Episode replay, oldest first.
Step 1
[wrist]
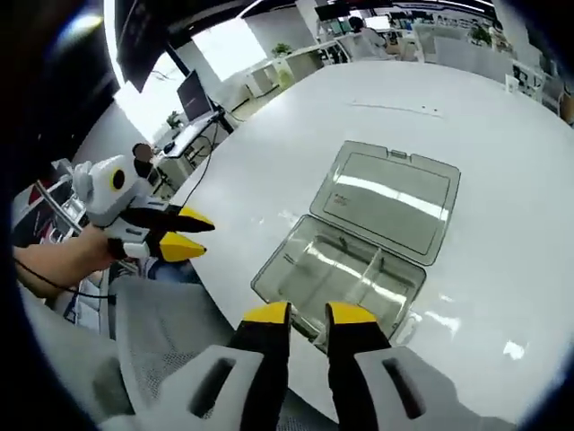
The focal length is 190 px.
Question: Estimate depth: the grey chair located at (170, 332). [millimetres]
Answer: It's 180 mm away.

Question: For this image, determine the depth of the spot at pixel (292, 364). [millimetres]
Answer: 180 mm from the camera.

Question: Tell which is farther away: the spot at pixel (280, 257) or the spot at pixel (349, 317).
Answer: The spot at pixel (280, 257) is deeper.

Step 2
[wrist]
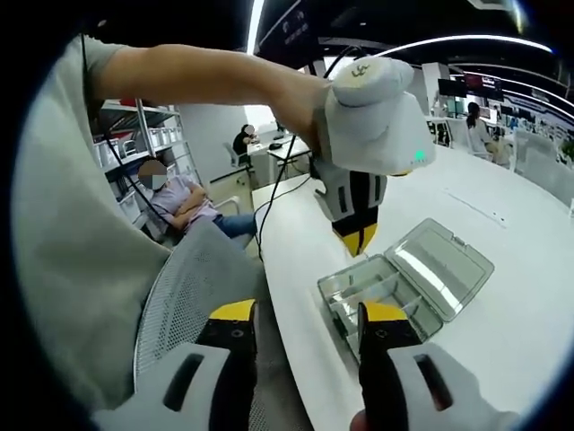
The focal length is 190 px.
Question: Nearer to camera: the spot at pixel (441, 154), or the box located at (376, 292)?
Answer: It looks like the box located at (376, 292) is nearer.

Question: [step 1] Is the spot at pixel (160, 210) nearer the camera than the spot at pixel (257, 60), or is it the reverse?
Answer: The spot at pixel (160, 210) sits closer.

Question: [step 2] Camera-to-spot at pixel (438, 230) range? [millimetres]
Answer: Estimated at 265 mm.

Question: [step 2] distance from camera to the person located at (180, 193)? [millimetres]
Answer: Estimated at 1091 mm.

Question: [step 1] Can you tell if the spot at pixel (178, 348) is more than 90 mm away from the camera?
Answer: yes

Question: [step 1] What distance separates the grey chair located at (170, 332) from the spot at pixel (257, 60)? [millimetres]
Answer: The distance is about 5315 mm.

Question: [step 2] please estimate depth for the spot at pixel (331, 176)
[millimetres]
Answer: The spot at pixel (331, 176) sits about 156 mm away.

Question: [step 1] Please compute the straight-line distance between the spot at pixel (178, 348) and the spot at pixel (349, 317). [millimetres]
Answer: It's about 237 mm.

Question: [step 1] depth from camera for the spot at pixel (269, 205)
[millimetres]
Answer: 351 mm, roughly.

